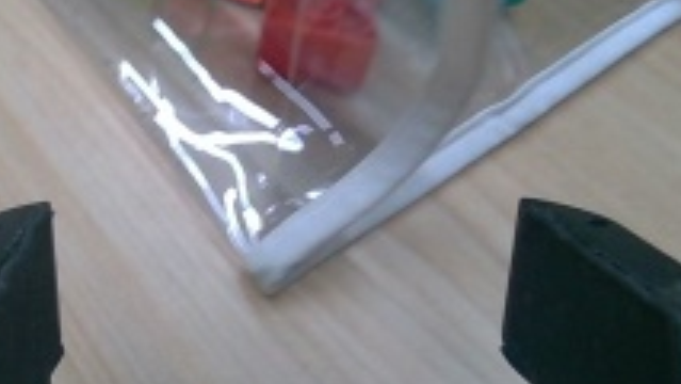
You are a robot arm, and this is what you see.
which one is more distant pixel (660, 350) or pixel (493, 292)
Options: pixel (493, 292) | pixel (660, 350)
-> pixel (493, 292)
Tell me whether pixel (452, 78) is closer to the camera than pixel (161, 260).
Options: No | Yes
-> Yes
Which sits in front relative to the camera, pixel (618, 164) or pixel (87, 164)?
Options: pixel (618, 164) | pixel (87, 164)
-> pixel (87, 164)
What distance is pixel (465, 372) from the camera at?
Options: 0.169 m | 0.286 m
-> 0.169 m
Roughly how far is pixel (660, 350) from pixel (161, 260) in the actual scene?
Options: 0.074 m | 0.186 m | 0.117 m | 0.295 m
-> 0.117 m
